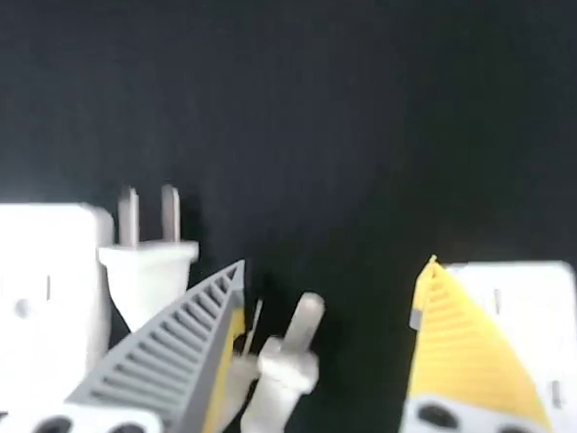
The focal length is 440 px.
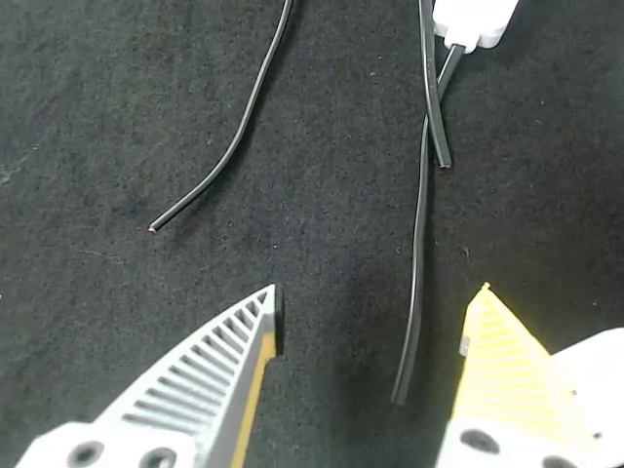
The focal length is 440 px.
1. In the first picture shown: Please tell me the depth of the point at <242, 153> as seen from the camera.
0.117 m
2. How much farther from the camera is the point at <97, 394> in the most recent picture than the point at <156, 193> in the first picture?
0.045 m
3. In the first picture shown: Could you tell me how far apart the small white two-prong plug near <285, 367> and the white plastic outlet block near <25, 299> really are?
0.061 m
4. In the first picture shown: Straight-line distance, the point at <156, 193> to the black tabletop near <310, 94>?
0.048 m
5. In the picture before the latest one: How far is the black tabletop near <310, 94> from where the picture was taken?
0.119 m
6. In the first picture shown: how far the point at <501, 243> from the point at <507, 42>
0.055 m
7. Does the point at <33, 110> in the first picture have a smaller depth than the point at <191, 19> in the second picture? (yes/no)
yes
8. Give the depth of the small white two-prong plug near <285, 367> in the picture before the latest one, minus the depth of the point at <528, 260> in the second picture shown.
-0.052 m
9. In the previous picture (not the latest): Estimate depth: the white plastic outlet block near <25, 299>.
0.099 m
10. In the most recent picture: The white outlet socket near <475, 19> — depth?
0.168 m
